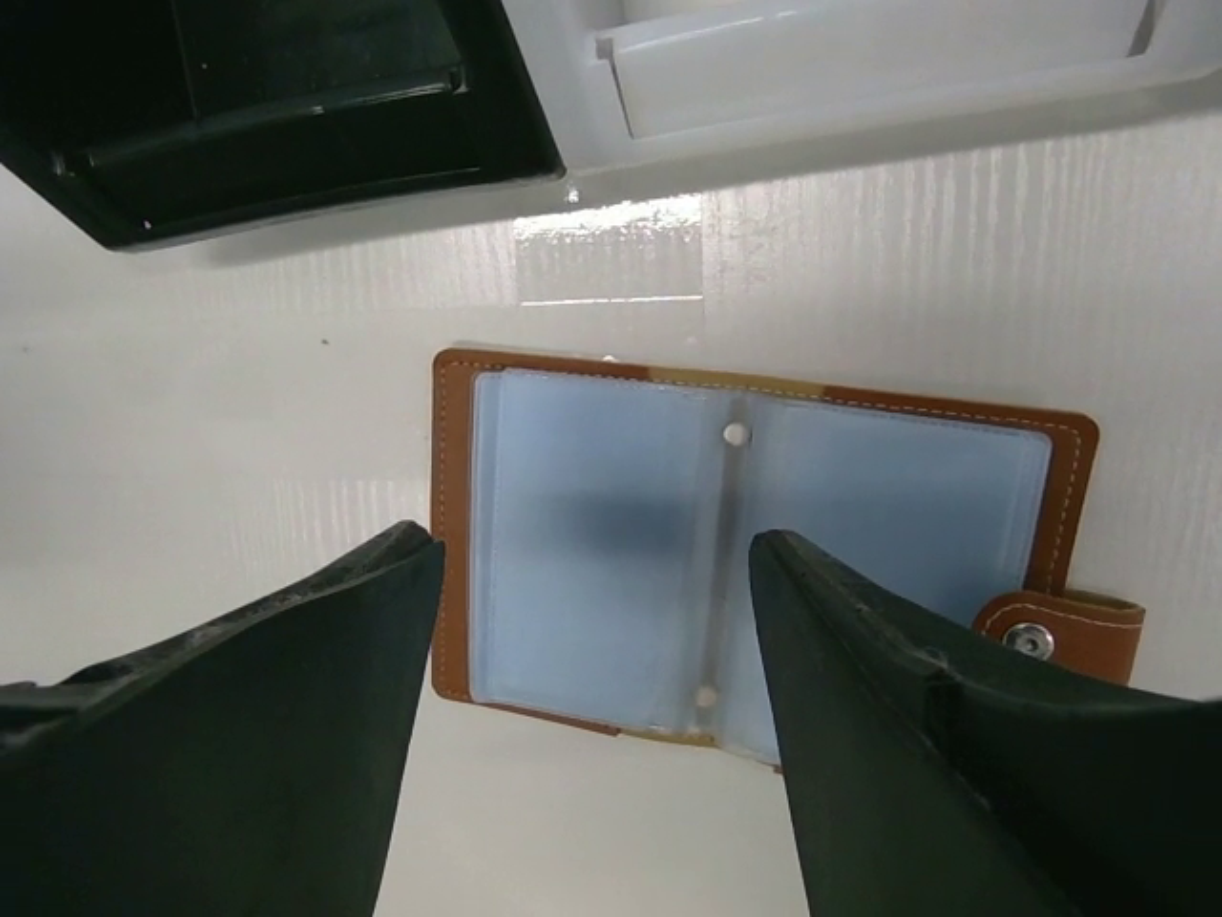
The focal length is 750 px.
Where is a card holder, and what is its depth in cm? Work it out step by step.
Position in the image: (604, 491)
Edge pixels: (726, 748), (769, 378)
Apparent size = √((769 − 726)² + (748 − 378)²) = 372 px
Real size ≈ 10.1 cm
Depth = focal length × real size / apparent size = 750 × 10.1 / 372 = 20.4 cm
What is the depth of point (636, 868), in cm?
22.2
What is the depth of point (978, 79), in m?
0.13
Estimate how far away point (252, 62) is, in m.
0.20
